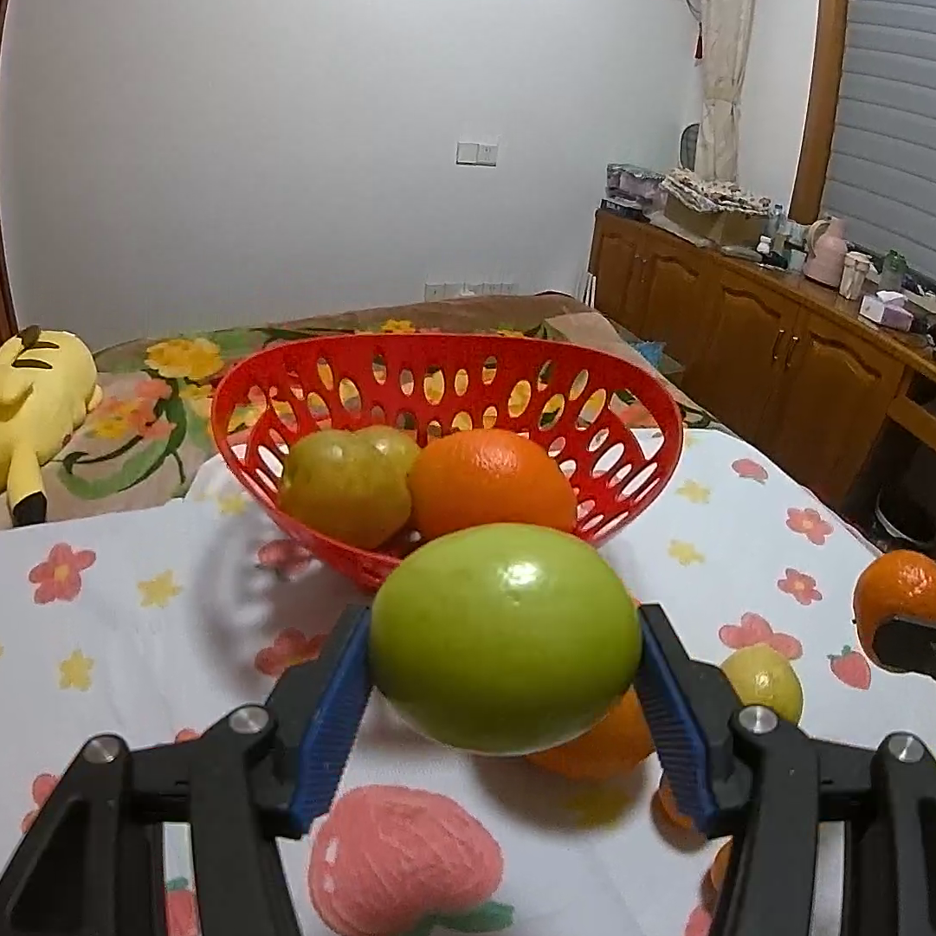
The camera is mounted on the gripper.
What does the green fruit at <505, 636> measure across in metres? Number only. 0.055
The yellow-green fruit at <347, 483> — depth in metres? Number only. 0.235
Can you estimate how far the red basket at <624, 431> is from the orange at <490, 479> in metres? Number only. 0.100
